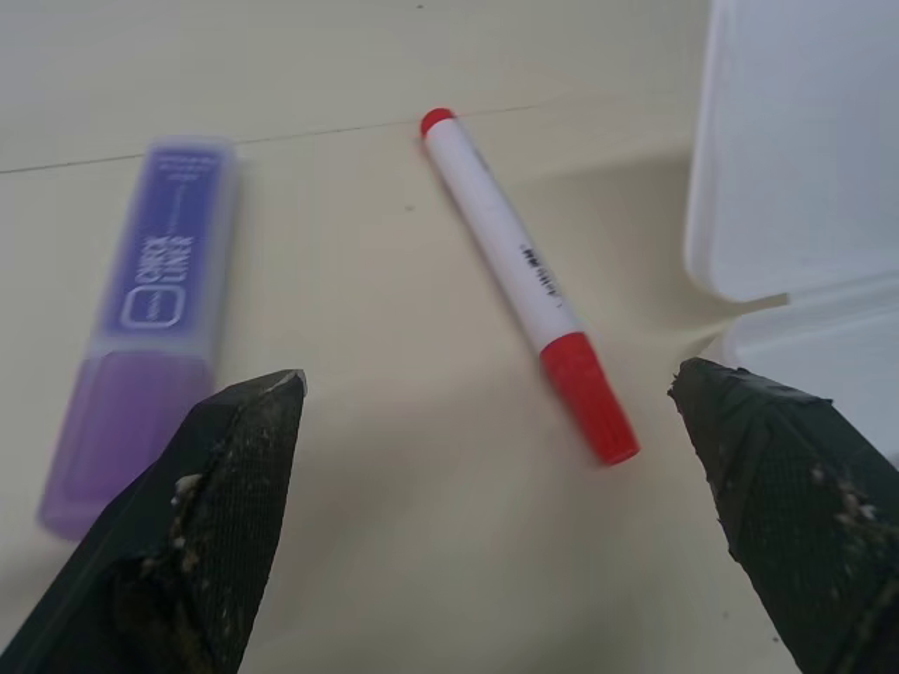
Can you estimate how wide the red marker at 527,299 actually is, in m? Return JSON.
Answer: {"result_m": 0.015}
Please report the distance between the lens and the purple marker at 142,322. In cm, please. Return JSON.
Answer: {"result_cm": 12.8}
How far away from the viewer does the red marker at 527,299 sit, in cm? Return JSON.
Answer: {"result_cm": 15.5}
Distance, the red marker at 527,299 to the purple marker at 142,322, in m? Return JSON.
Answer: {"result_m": 0.097}
